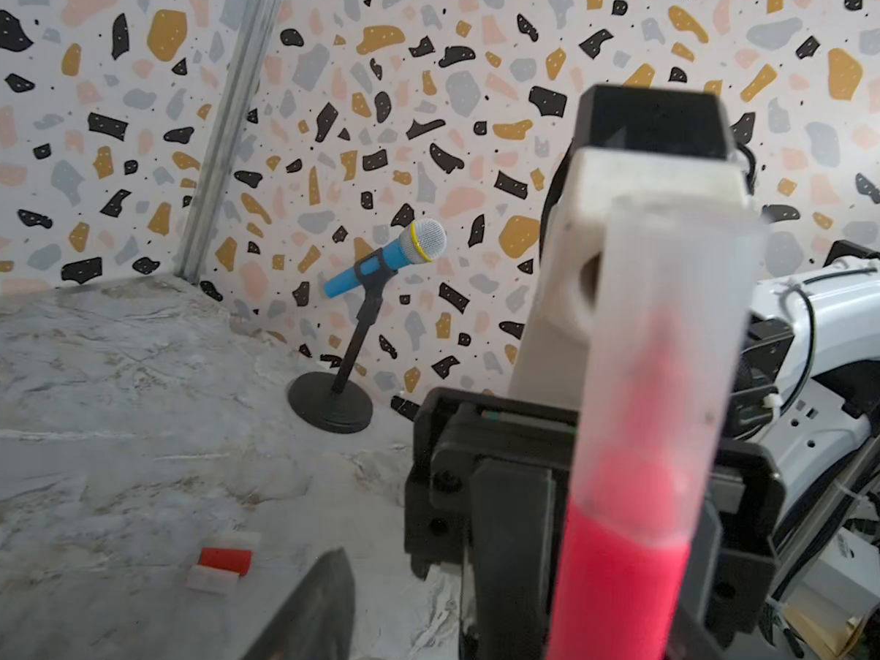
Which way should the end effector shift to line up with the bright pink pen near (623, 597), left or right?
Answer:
right
